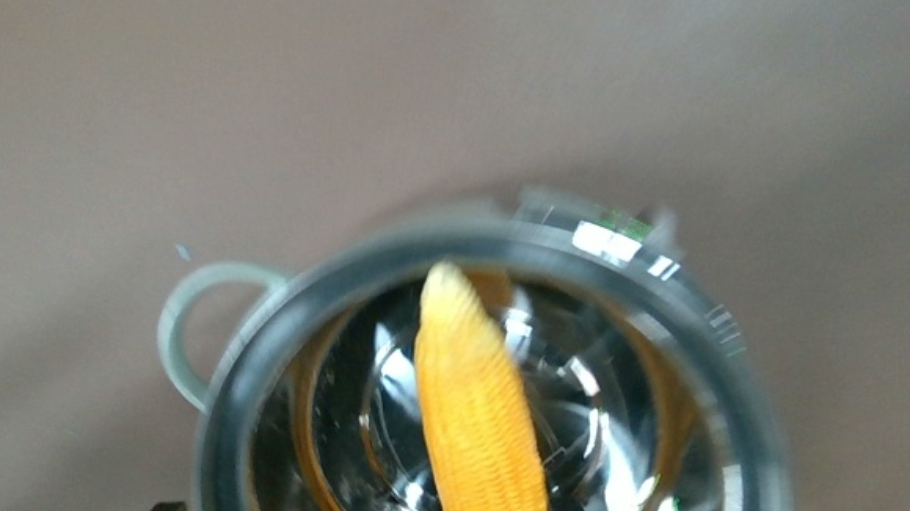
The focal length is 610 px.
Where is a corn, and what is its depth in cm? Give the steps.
Pixel: (480, 441)
Endpoints: (432, 473), (538, 448)
Apparent size = √((538 - 432)² + (473 - 448)²) = 109 px
True size ≈ 4.7 cm
Depth = focal length × true size / apparent size = 610 × 4.7 / 109 = 26.3 cm
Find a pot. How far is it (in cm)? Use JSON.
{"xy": [724, 361], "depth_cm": 22.5}
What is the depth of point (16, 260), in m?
0.400
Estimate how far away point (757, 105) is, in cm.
31.6
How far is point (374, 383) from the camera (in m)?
0.348
